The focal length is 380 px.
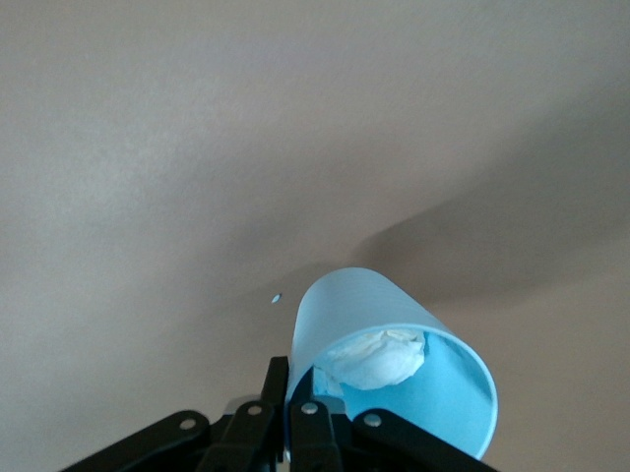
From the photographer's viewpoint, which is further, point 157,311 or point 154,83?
point 157,311

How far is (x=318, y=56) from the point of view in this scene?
0.650 feet

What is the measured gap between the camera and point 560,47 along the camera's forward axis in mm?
180

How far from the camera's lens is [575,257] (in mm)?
223

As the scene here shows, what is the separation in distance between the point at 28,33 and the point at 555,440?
1.447 ft

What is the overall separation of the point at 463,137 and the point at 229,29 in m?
0.136

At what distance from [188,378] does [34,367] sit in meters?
0.145

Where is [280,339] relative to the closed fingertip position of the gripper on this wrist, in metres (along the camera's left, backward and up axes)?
(0.017, -0.116, -0.015)

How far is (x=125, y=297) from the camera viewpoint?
0.284 meters

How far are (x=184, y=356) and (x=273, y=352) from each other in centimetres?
7.4

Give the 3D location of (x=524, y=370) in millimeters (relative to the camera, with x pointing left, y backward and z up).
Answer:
(-143, -262, -92)

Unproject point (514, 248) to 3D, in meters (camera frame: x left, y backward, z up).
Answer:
(-0.117, -0.226, -0.006)

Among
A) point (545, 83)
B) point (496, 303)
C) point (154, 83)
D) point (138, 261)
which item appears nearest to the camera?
point (545, 83)

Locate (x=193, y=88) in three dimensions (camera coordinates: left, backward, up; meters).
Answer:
(0.070, -0.214, 0.084)

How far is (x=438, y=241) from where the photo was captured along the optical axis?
23.2cm

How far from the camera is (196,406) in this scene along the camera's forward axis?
32.3 centimetres

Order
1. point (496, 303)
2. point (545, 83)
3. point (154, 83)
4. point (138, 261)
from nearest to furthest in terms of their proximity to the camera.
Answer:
point (545, 83) < point (154, 83) < point (496, 303) < point (138, 261)

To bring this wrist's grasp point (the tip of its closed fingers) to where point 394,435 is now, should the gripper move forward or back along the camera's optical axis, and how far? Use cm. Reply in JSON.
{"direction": "back", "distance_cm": 6.2}

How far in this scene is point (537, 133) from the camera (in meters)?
0.198

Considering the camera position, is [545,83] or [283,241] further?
[283,241]

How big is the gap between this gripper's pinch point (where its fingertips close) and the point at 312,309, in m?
0.031

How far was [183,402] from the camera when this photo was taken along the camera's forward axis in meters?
0.324

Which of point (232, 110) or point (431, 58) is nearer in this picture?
point (431, 58)

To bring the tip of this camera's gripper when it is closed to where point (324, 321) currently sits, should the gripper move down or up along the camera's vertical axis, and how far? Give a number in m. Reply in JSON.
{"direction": "up", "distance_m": 0.026}

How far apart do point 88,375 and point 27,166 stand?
0.602 feet

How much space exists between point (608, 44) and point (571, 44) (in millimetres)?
16

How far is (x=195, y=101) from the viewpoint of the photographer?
0.216 m
